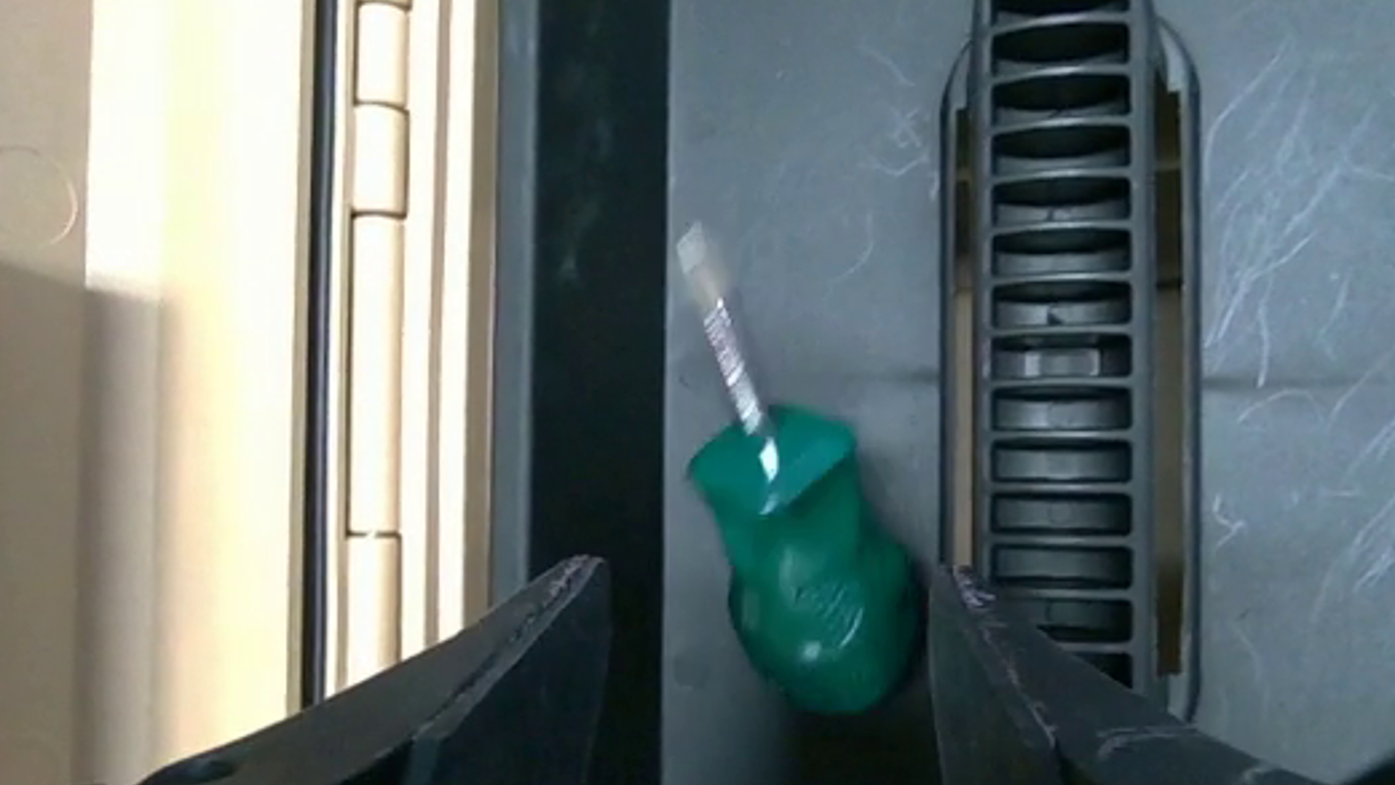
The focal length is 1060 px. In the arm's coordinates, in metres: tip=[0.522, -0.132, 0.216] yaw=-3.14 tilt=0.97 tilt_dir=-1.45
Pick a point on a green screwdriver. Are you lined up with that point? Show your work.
Green screwdriver: at (826, 590)
Going straight down, the gripper lands at: (820, 577)
Offset right in the picture: about 0.001 m
Offset up in the picture: about -0.002 m
Picture right, in the arm's axes = (cos(yaw), sin(yaw)) = (cos(-3.14), sin(-3.14)) = (-1.000, -0.002)
Picture up, in the arm's axes = (-sin(yaw), cos(yaw)) = (0.002, -1.000)
Move = offset right * picture right + offset up * picture up = 0.001 * (-1.000, -0.002) + (-0.002) * (0.002, -1.000) = (-0.001, 0.002) m
Target = tip + move = (0.522, -0.132) + (-0.001, 0.002) = (0.521, -0.130) m
Distance to move = sqrt((-0.001)^2 + 0.002^2) = 0.002 m
Lined up (within 0.02 m)? 0.002 < 0.02, so yes
